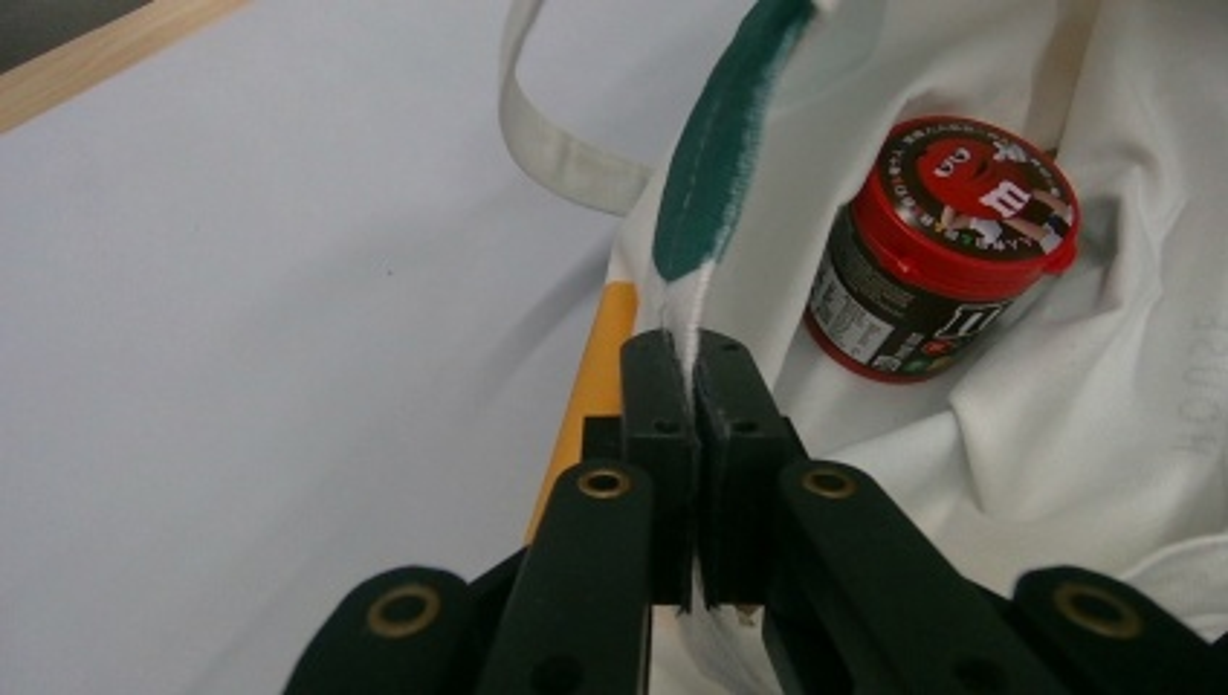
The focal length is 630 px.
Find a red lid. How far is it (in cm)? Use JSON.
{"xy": [965, 207], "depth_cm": 18.4}
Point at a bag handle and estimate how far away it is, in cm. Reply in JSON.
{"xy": [595, 178], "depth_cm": 26.0}
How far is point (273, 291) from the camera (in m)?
0.250
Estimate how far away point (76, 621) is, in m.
0.187
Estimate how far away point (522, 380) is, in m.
0.234
